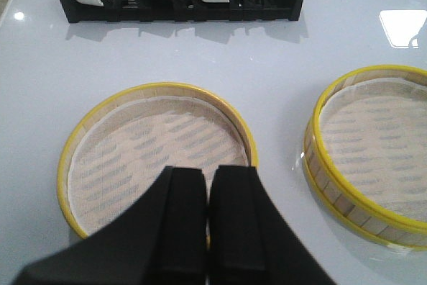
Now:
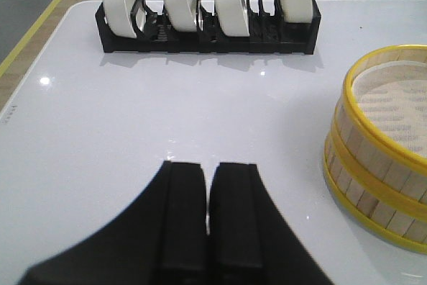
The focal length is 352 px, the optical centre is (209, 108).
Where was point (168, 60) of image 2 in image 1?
[141, 31]
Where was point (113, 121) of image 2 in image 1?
[83, 110]
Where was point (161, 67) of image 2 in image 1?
[133, 39]
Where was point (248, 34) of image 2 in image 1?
[227, 0]
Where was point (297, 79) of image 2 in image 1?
[279, 52]
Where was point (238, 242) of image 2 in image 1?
on the gripper
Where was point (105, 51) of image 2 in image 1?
[70, 21]
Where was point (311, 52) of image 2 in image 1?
[296, 19]
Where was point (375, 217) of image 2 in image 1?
[351, 217]
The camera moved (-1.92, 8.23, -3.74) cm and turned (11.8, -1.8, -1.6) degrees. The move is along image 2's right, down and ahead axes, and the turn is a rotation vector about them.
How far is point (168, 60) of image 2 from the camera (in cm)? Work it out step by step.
Same point in image 1: (141, 31)
Lens distortion: small
Without the rotation = (141, 31) rotated by (-11.8, 1.8, 1.6) degrees = (155, 103)
Parallax in y = 103 - 60 = 43 px
Pixels from centre = 103 - 108 = -5 px
Depth = (focal length · move down - pixels from centre · move ahead) / parallax = (352 · 8.23 - (-5) · (-3.74)) / 43 = (2896.96 - 18.7) / 43 = 2878.26 / 43 = 66.9 cm
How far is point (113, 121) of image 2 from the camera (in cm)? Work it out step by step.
Same point in image 1: (83, 110)
Lens distortion: small
Without the rotation = (83, 110) rotated by (-11.8, 1.8, 1.6) degrees = (92, 180)
Parallax in y = 180 - 121 = 59 px
Pixels from centre = 180 - 108 = 72 px
Depth = (focal length · move down - pixels from centre · move ahead) / parallax = (352 · 8.23 - 72 · (-3.74)) / 59 = (2896.96 - (-269.28)) / 59 = 3166.24 / 59 = 53.7 cm
